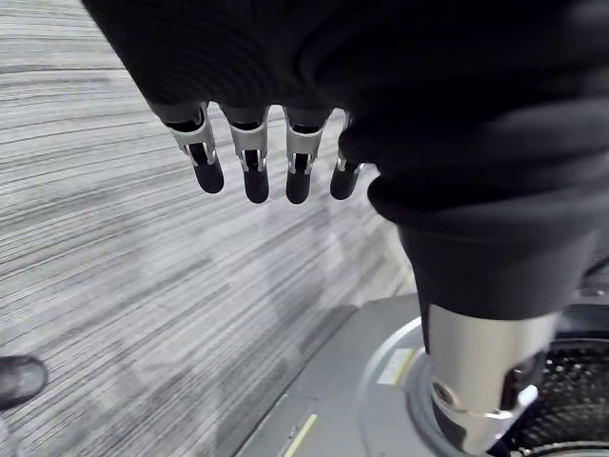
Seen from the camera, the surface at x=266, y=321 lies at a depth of 0.64 meters.
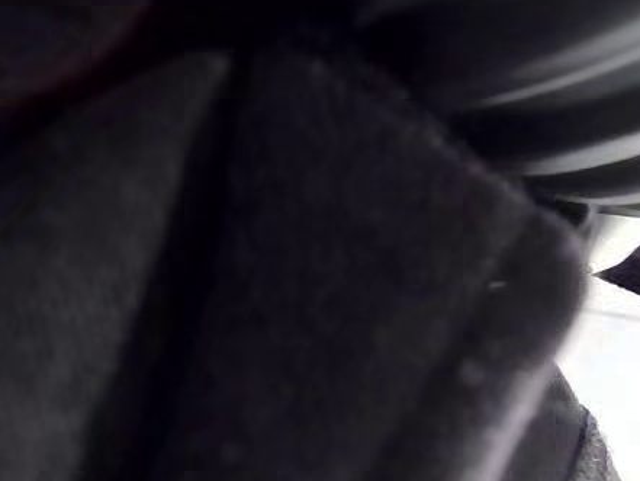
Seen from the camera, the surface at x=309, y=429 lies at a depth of 0.05 meters.
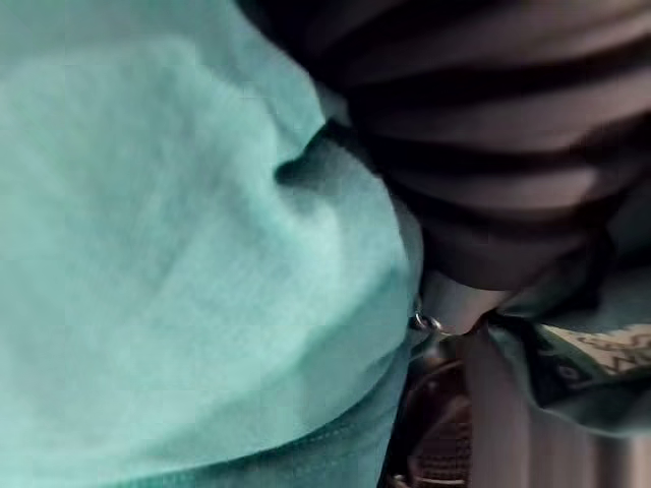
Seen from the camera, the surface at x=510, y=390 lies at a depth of 0.13 meters.
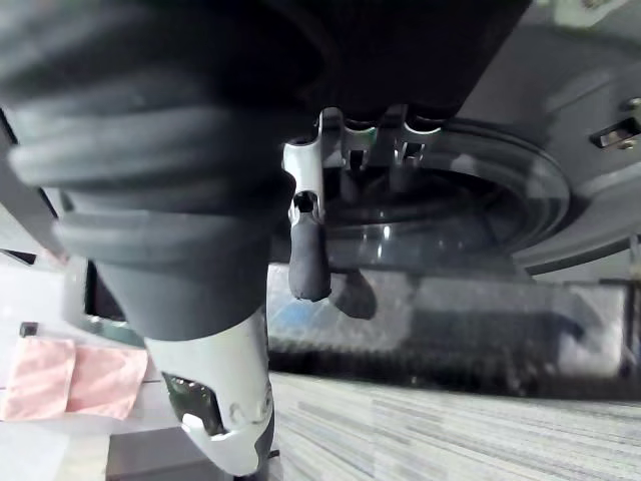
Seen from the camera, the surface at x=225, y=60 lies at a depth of 0.04 meters.
